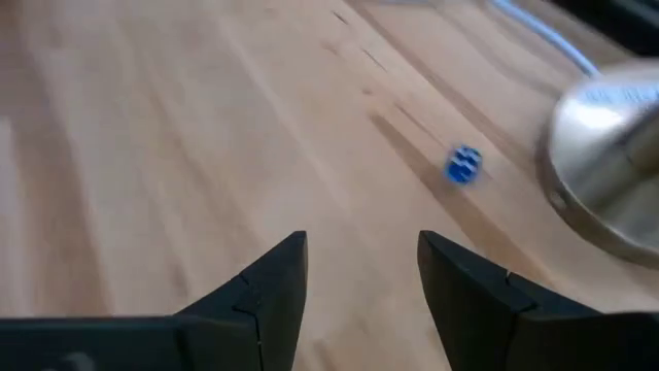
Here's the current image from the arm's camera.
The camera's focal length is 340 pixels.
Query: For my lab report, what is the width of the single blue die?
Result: 1.7 cm.
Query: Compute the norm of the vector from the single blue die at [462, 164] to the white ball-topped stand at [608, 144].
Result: 6.7 cm.
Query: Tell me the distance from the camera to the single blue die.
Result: 17.7 cm.
